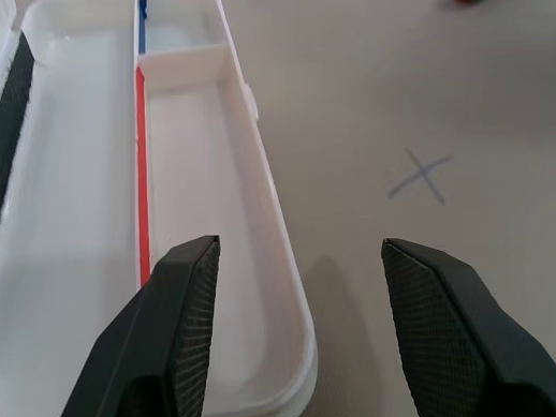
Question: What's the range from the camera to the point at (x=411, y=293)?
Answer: 8.4 cm.

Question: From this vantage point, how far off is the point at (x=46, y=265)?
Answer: 13.2 cm.

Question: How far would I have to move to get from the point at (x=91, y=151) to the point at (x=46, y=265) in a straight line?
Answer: 5.1 cm.

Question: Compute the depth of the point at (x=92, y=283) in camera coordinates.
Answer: 12.9 cm.

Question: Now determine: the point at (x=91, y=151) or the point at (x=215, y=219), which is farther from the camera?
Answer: The point at (x=91, y=151).

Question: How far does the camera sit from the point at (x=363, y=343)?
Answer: 10.6 cm.

